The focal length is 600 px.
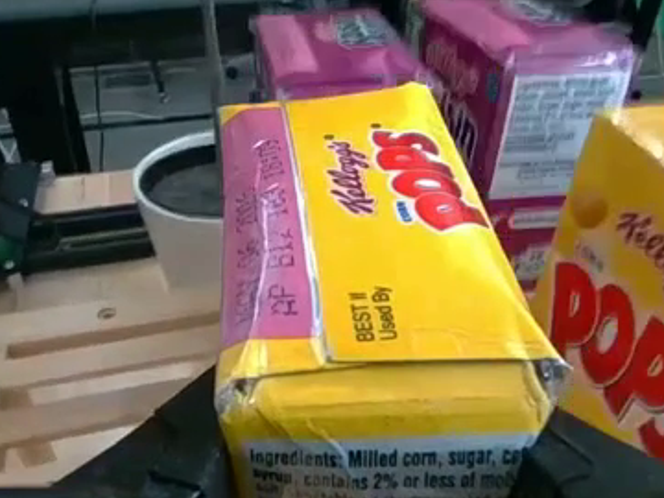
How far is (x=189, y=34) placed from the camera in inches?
33.53

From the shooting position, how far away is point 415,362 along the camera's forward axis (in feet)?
0.223

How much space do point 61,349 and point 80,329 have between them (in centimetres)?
1.2

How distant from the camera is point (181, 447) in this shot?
64 millimetres

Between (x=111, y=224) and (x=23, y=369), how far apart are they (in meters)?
0.385

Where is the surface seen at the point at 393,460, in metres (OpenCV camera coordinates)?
(0.007, 0.024, 0.068)

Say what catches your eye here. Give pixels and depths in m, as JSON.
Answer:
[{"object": "yellow box", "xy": [380, 325], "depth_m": 0.071}]

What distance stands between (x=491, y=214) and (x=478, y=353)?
0.419 ft

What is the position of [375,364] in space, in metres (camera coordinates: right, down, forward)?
(0.005, 0.013, 0.068)

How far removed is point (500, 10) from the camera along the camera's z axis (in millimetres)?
192

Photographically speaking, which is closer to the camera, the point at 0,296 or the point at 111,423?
the point at 111,423

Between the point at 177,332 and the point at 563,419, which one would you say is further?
the point at 177,332

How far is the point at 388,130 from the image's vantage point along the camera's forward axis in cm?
10.5

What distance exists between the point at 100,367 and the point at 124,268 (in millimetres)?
341

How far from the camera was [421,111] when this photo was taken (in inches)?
4.31

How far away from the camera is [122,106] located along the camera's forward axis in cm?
286.8

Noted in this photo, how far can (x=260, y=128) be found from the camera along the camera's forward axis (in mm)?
105
